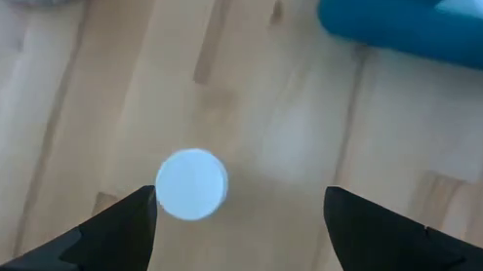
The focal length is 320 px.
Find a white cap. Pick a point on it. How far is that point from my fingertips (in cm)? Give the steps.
Where the fingertips would meet: pixel (242, 200), depth ~ 11.0 cm
White cap: pixel (190, 185), depth ~ 16.3 cm
Forward = object depth - fingertip depth = 16.3 - 11.0 = 5.3 cm
Right of the fingertips ~ -2.2 cm
Down from the fingertips ~ 0.2 cm
Distance = sqrt(forward**2 + right**2 + down**2) = sqrt(5.3**2 + (-2.2)**2 + 0.2**2) = 5.7 cm
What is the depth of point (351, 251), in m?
0.089
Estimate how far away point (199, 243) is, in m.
0.230
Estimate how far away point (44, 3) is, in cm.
23.1
